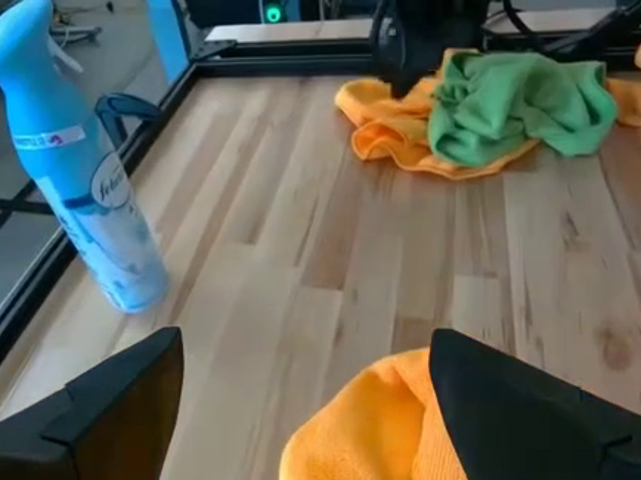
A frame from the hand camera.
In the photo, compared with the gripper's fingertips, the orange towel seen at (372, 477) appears lower.
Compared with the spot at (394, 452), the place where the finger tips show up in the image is higher.
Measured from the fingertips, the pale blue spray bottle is 25.7 centimeters away.
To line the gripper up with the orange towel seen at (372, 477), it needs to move 4.7 centimeters to the right.
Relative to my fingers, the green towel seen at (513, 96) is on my right.
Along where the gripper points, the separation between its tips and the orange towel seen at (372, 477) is 11.1 centimeters.
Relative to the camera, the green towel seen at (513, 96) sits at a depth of 44.7 centimeters.
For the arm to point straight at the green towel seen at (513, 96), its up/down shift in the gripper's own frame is 5.6 centimeters up.
